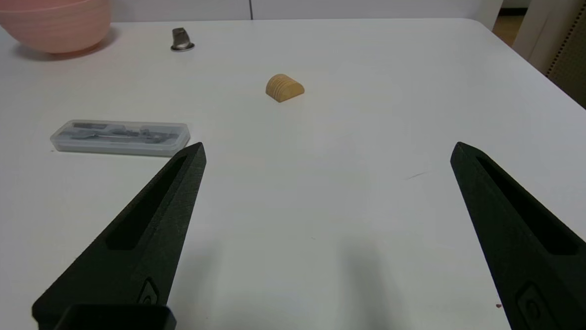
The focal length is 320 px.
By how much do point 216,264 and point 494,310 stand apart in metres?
0.172

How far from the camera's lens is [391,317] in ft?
0.602

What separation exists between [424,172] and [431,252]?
0.266 feet

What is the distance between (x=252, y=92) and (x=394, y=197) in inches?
8.46

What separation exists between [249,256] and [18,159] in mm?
255

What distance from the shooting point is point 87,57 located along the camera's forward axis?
1.572 ft

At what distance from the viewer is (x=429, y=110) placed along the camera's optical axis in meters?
0.343

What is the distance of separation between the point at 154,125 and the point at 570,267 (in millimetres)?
329

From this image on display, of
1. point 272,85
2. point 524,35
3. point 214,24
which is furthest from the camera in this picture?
point 524,35

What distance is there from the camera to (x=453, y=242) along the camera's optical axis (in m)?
0.219

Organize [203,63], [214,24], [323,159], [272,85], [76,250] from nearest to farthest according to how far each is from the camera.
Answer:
1. [76,250]
2. [323,159]
3. [272,85]
4. [203,63]
5. [214,24]

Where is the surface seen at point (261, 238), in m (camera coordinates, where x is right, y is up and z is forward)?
(-0.023, -0.052, 0.228)

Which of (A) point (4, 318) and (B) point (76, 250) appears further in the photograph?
(B) point (76, 250)

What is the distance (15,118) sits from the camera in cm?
36.0

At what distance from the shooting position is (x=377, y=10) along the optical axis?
559 millimetres

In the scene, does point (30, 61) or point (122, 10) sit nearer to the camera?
point (30, 61)

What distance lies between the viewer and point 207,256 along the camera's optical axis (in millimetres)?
219

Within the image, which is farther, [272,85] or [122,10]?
[122,10]

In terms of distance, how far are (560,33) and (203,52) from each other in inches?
36.65

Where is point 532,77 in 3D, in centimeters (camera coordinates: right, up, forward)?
(29.9, 11.0, 39.1)

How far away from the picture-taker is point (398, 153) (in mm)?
292

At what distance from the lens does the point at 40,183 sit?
0.279 meters

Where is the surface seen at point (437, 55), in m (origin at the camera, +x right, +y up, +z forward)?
(0.204, 0.154, 0.446)
